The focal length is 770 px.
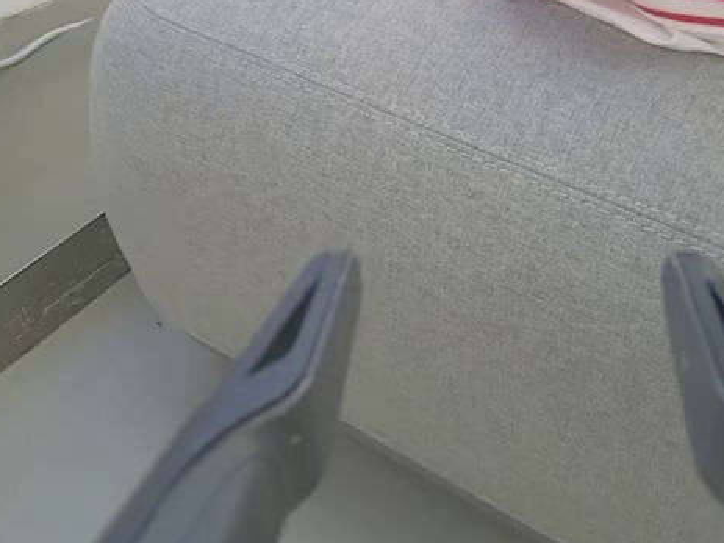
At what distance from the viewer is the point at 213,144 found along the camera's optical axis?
1.287 feet

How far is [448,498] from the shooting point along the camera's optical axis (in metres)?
0.56

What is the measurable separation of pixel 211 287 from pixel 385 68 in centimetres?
17.9

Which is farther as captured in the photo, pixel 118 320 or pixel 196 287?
pixel 118 320

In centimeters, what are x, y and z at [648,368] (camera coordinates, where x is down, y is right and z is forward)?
(4.0, 11.8, 30.2)

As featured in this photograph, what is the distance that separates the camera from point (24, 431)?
1.994ft

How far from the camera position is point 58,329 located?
2.203 feet

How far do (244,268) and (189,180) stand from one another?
5.4 cm

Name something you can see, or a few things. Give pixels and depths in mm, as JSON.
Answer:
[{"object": "seat", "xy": [612, 163], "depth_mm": 302}]

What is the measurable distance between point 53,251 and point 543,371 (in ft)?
1.46

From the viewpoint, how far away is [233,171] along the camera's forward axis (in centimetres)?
39.1

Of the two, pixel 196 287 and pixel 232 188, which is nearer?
pixel 232 188

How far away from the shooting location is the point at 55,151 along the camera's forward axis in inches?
28.37

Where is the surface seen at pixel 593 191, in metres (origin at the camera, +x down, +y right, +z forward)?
(-0.033, 0.095, 0.302)

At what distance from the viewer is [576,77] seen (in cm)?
32.2

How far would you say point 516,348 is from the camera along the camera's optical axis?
1.101ft

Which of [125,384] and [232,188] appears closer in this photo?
[232,188]

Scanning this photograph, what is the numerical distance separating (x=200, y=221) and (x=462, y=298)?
6.40 inches
